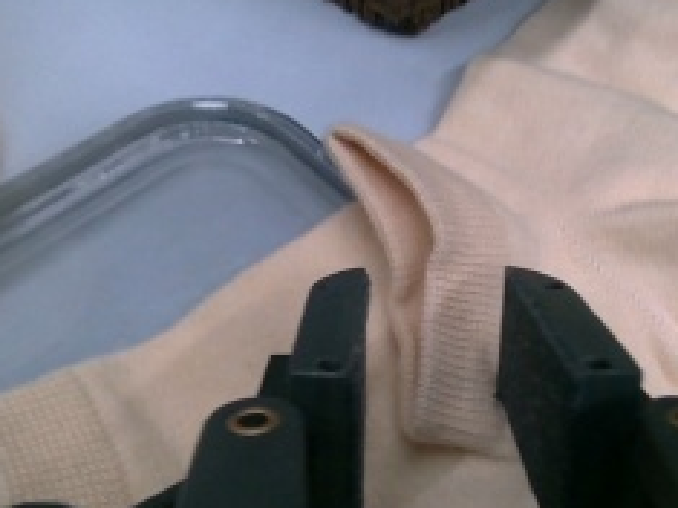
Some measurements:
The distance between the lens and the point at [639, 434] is 6.6 cm.
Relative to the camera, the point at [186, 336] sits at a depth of 10.6 cm.
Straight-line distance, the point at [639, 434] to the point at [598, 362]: 0.9 cm.
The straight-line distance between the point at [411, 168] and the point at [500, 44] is 9.3 cm.
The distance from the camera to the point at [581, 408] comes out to 6.7 cm.
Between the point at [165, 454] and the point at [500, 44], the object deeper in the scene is the point at [500, 44].
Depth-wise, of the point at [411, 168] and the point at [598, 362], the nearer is the point at [598, 362].
